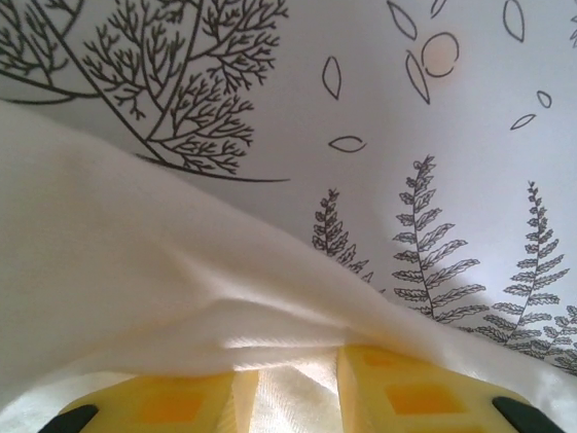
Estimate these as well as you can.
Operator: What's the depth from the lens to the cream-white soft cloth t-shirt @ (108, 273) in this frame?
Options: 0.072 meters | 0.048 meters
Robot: 0.072 meters
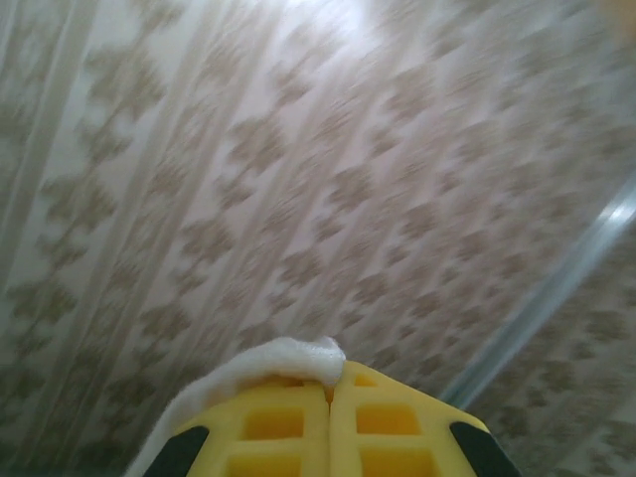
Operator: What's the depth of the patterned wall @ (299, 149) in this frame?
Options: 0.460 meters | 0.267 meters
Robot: 0.460 meters
